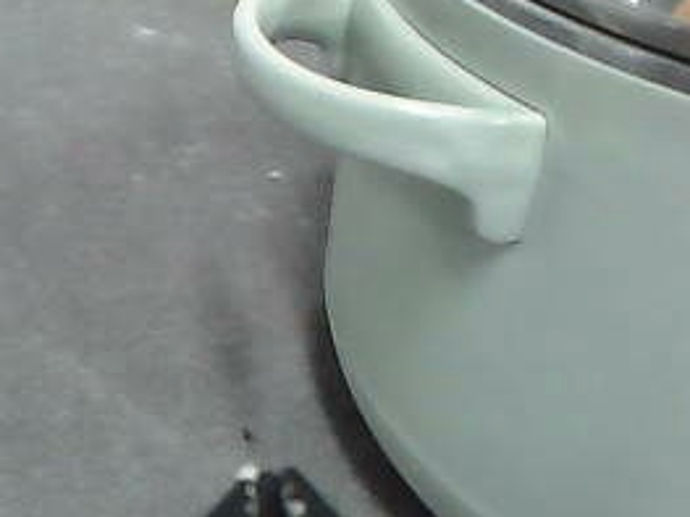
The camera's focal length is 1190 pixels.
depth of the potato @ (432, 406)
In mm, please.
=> I can't see the potato here.
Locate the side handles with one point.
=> (397, 111)
